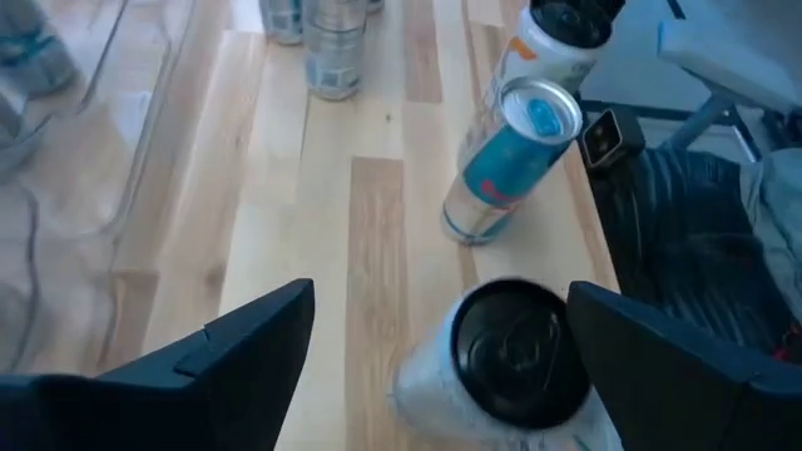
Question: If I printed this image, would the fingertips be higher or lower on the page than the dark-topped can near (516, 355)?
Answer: higher

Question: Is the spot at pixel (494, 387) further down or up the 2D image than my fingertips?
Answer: down

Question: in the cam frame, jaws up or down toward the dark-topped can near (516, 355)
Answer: down

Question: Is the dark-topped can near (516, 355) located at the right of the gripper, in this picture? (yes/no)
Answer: yes

